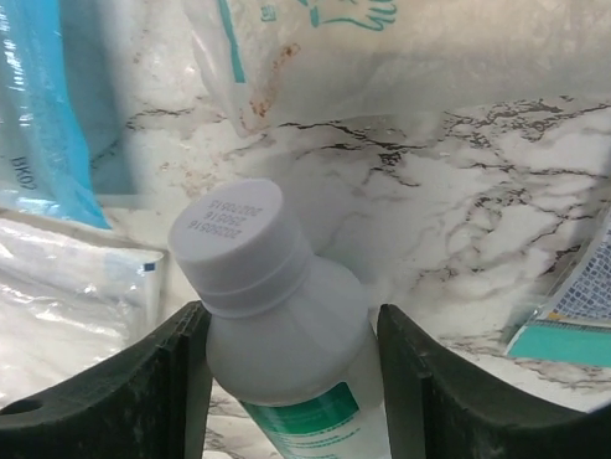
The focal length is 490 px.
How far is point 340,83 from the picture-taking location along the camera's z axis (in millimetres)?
112

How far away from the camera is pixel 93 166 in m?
0.143

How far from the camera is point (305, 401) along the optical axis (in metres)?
0.121

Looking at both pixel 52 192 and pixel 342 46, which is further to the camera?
pixel 52 192

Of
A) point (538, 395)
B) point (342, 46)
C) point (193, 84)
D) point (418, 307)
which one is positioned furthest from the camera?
point (538, 395)

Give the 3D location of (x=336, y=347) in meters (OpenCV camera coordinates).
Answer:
(0.008, 0.029, 0.119)

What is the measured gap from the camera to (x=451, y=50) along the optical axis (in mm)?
104

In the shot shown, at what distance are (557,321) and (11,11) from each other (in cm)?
17.2

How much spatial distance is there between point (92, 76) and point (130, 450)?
0.093m

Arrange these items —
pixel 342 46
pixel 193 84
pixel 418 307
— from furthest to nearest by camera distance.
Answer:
pixel 418 307 > pixel 193 84 > pixel 342 46

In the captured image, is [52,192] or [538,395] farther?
[538,395]

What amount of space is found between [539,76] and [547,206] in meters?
0.044

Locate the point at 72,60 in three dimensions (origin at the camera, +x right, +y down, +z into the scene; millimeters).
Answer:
(-59, -43, 125)

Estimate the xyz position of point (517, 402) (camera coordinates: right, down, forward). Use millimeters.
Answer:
(32, 26, 72)

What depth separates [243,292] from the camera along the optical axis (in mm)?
111

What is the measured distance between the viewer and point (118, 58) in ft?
0.404

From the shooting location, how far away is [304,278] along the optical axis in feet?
0.393

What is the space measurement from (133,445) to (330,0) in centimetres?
9.1

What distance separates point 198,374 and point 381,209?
0.068m

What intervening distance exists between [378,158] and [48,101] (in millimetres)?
83

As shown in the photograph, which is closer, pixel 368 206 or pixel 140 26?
pixel 140 26

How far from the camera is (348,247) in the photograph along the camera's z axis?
0.500 feet

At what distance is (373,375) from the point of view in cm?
13.2
